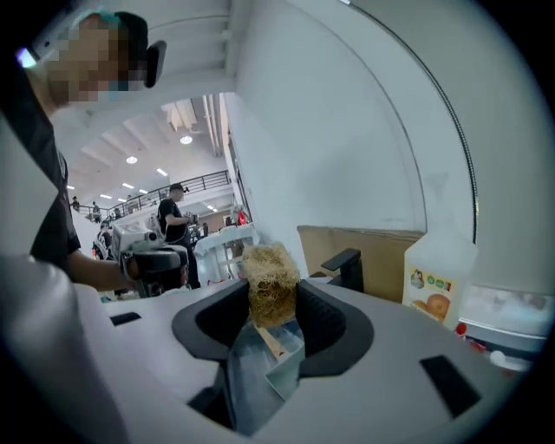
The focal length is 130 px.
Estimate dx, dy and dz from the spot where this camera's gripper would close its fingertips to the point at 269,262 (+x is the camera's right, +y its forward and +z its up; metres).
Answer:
(0.002, 0.001, 0.015)

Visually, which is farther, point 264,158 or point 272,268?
point 264,158

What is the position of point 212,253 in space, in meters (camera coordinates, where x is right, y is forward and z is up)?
(-0.710, 1.363, -0.401)

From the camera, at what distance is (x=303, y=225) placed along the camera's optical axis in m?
0.700

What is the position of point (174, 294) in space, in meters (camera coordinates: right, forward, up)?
(-0.062, 0.062, -0.047)

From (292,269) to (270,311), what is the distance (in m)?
0.042

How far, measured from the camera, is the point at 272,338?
0.333 meters

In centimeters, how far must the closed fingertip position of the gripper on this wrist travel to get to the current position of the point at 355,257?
25.8

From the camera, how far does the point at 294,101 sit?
18.70 inches

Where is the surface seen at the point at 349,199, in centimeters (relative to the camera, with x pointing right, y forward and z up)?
(23.3, 37.9, 6.0)

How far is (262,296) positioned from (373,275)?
0.367 metres

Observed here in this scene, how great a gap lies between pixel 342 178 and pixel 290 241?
2.111 ft

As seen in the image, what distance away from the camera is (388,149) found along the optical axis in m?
0.224

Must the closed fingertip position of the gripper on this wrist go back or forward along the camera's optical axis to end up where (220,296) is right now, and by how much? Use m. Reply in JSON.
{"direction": "back", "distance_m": 0.034}

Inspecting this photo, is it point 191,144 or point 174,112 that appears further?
point 191,144

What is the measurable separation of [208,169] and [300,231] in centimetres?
604.7

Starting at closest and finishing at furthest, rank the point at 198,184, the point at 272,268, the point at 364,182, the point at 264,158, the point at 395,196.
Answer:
the point at 272,268
the point at 395,196
the point at 364,182
the point at 264,158
the point at 198,184

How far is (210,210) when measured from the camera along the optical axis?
18.882 feet

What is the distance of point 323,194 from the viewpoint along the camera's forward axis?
0.490m

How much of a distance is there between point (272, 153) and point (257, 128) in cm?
38.0

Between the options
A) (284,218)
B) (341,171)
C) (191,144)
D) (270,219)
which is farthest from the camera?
(191,144)

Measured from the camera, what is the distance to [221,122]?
12.525ft

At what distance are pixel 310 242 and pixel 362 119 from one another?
0.536 meters

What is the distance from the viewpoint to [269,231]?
1477 millimetres

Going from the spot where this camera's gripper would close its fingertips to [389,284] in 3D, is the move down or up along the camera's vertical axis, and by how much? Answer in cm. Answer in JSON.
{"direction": "down", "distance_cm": 11.6}

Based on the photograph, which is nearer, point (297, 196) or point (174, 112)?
point (297, 196)

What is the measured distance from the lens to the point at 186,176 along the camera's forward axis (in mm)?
5034
